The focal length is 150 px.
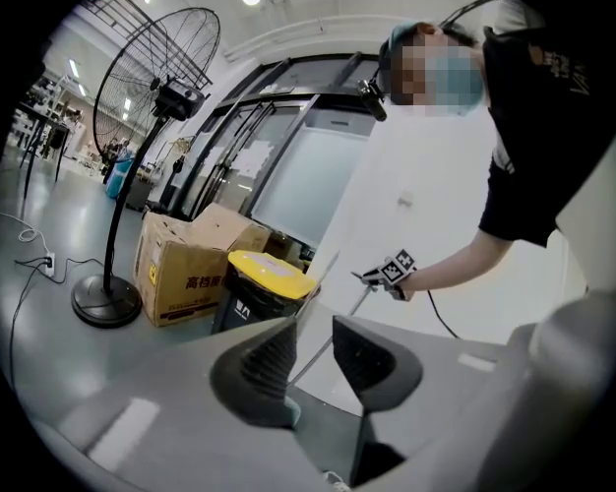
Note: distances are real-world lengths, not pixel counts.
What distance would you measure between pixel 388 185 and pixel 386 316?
2.587ft

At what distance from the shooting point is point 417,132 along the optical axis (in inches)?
31.74

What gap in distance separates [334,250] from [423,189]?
2.290 feet

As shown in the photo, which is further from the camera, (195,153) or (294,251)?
(195,153)

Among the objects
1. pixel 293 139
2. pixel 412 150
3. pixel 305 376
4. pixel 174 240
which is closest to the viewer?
pixel 174 240

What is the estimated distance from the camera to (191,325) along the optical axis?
0.68 meters

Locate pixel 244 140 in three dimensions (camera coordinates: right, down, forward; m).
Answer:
(-0.880, -1.469, 1.723)

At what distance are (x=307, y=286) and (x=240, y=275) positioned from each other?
31.0cm

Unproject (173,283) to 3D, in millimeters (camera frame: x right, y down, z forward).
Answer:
(-649, 182, 565)

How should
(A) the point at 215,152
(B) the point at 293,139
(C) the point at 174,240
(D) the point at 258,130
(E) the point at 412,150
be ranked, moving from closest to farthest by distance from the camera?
(C) the point at 174,240 < (E) the point at 412,150 < (B) the point at 293,139 < (D) the point at 258,130 < (A) the point at 215,152

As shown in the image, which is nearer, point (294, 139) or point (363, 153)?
point (363, 153)

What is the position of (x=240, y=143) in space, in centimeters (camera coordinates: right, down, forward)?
(-92.8, -141.8, 171.4)

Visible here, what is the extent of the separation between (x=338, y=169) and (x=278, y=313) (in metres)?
1.30

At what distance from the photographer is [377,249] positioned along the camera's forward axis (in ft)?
2.64

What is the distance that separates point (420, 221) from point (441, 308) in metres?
0.52

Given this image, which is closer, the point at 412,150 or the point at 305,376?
the point at 305,376

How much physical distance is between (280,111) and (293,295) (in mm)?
2430

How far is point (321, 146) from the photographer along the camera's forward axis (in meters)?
1.41

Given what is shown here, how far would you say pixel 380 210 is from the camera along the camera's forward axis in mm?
828

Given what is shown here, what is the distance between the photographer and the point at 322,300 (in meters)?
0.84

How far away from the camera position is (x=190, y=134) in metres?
2.20

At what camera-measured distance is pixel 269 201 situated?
148.9 centimetres

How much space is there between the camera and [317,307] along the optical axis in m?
0.65
